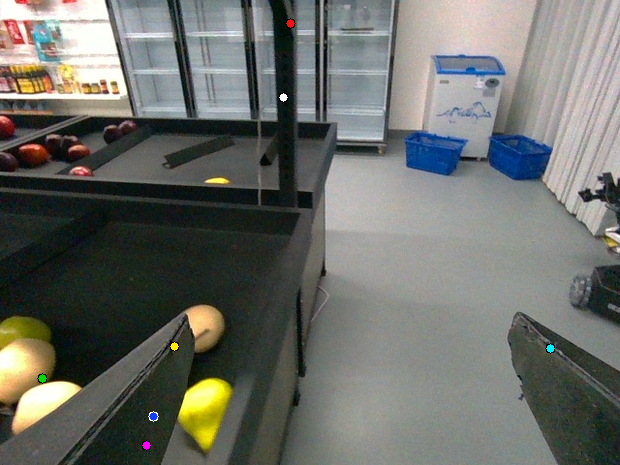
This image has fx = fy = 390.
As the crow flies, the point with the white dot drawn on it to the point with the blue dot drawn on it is 36.7 in.
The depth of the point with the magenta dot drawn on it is 3.1 in.
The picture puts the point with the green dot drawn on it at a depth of 21.7 in.
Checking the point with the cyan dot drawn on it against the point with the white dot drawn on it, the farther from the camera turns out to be the point with the white dot drawn on it.
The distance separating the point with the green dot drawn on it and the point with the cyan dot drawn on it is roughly 26.3 in.
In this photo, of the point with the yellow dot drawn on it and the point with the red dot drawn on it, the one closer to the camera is the point with the yellow dot drawn on it.
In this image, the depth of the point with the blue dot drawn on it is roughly 3.2 in.
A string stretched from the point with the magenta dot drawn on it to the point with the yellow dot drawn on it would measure 0.8 in.
